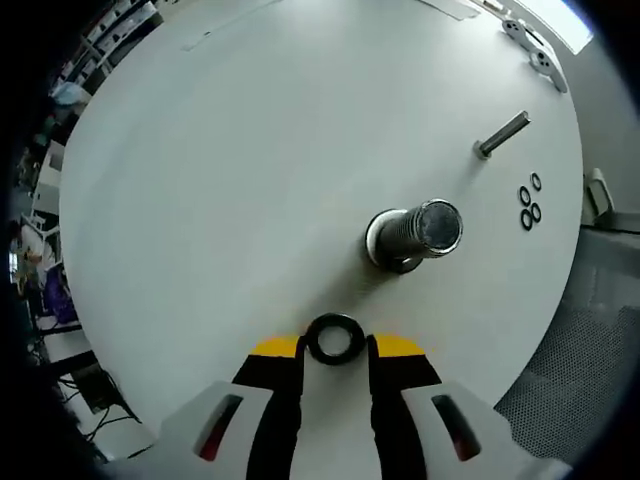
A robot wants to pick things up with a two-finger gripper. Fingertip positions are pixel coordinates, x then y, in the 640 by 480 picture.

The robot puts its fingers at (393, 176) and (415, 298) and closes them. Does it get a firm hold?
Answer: Yes

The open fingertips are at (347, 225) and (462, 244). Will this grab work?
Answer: Yes

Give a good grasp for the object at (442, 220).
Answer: [[398, 189], [420, 283]]

